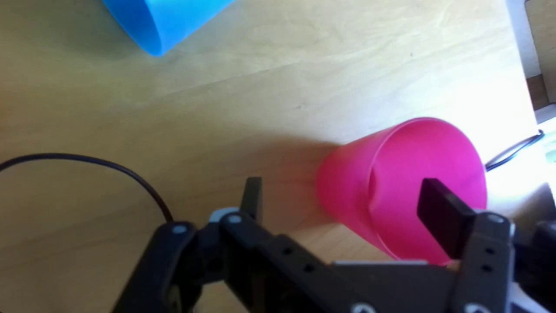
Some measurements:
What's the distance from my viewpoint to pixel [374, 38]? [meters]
0.253 m
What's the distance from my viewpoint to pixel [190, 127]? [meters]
0.210 m
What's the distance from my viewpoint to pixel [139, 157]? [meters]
0.200 m
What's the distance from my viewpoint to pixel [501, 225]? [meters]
0.113 m
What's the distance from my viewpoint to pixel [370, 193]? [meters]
0.240 m
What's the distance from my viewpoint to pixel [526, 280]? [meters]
0.115 m
